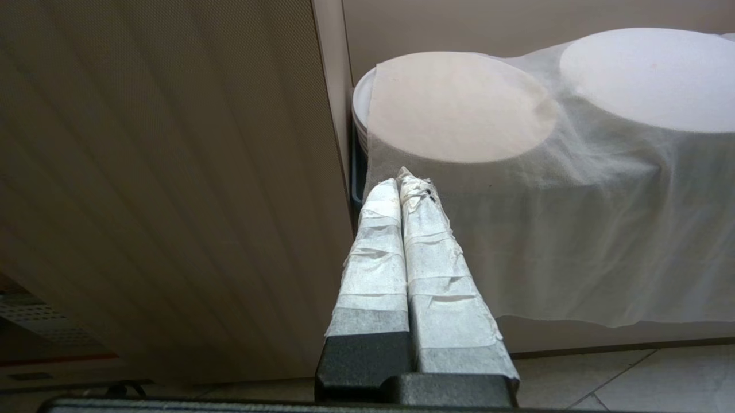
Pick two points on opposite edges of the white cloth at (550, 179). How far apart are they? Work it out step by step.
True span: about 39.0 cm
Edge pixels: (550, 47), (550, 319)
Span in pixels = 319 - 47 = 272 px
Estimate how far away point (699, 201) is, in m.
0.40
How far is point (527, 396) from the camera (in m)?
0.65
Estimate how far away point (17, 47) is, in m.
0.24
